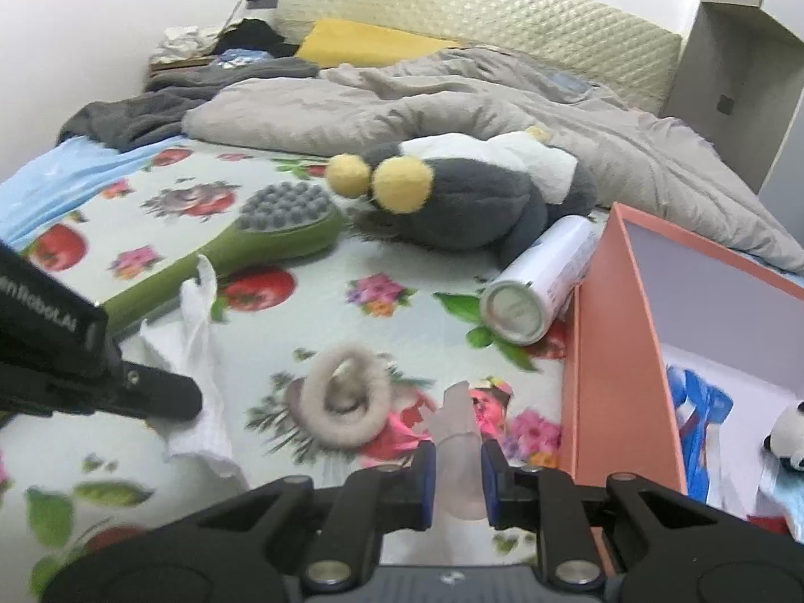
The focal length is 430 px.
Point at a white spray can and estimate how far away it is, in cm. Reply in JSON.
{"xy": [540, 280], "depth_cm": 32.8}
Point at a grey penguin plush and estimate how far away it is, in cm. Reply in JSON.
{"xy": [465, 194], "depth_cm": 34.4}
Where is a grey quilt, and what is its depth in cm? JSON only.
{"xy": [448, 103], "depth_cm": 55.4}
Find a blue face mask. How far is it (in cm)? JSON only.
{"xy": [697, 405], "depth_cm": 21.8}
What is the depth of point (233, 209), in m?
0.420
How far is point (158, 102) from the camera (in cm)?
62.2
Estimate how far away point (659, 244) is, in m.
0.334
